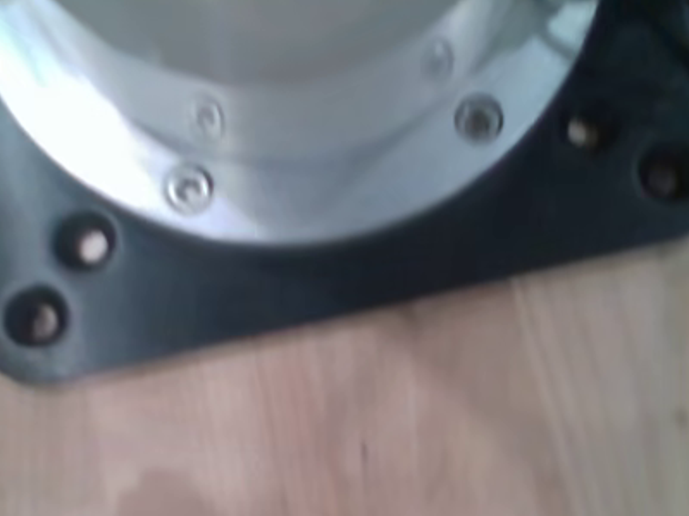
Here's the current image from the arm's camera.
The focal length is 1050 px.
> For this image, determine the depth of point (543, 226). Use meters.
0.204
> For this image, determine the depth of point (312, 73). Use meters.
0.170
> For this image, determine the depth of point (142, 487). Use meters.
0.198
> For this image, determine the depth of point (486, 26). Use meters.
0.185
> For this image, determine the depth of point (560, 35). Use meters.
0.197
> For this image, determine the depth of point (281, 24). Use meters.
0.153
